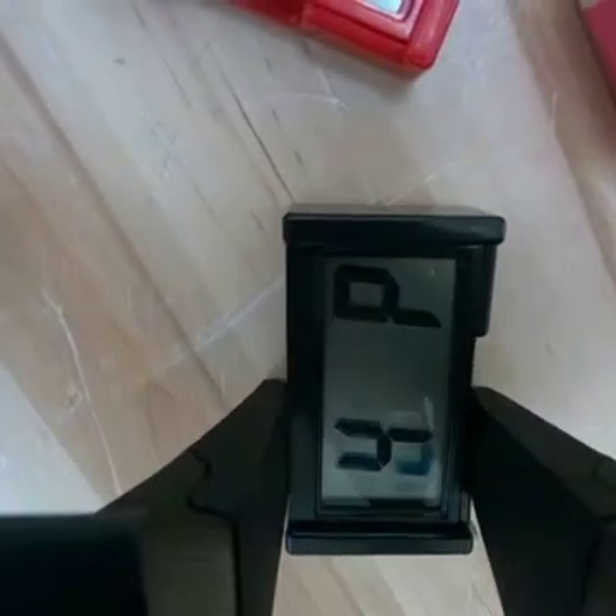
Any idea how wide the flat black rectangle seen at [396, 399] is?
29 mm wide.
In the real world, how long is the flat black rectangle seen at [396, 399]?
57 mm, roughly.
What distance is the small red rectangle seen at [348, 26] from the camera at?
Approximately 78 mm.
What is the depth value of the flat black rectangle seen at [396, 399]?
I'd say 89 mm.
